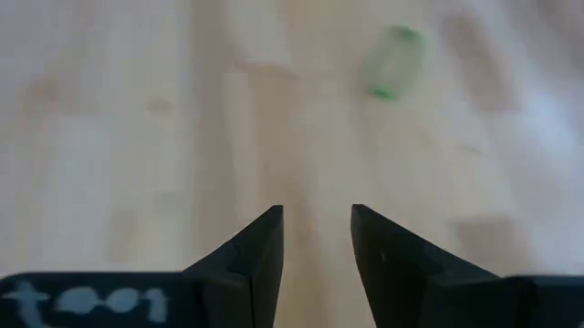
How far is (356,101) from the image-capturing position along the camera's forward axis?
0.229 m

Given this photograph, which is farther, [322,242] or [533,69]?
[533,69]

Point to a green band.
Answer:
(393, 62)

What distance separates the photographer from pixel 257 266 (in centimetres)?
6.2

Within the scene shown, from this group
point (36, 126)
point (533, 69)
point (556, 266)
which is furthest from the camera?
point (533, 69)

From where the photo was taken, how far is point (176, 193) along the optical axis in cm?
20.0

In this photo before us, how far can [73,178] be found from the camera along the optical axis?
0.668ft

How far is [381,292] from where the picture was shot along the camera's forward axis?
80 mm

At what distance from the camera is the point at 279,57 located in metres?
0.246

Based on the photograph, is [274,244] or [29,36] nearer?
[274,244]

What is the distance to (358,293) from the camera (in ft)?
0.574

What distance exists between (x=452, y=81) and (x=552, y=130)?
0.263 feet

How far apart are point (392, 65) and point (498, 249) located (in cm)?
15.6

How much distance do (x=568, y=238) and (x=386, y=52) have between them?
0.184 metres

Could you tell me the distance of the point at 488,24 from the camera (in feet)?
0.860

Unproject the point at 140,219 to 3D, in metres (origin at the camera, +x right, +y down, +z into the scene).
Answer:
(-0.100, 0.034, 0.192)

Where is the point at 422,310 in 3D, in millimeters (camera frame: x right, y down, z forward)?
(27, 30, 61)

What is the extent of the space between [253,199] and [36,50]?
23.3 centimetres
